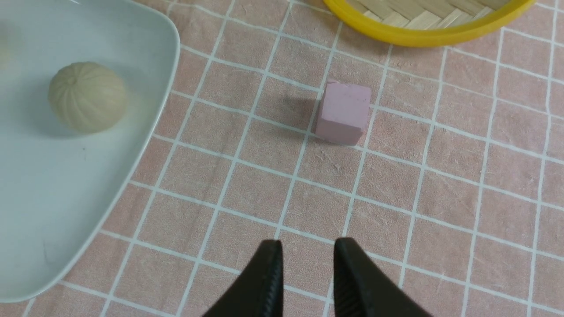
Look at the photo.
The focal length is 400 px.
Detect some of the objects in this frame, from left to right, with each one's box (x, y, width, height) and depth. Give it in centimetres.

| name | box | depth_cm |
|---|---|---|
| white oval tray | [0, 0, 180, 302] | 28.8 |
| beige ribbed ball | [48, 62, 80, 71] | 27.5 |
| pink block | [315, 80, 56, 65] | 29.0 |

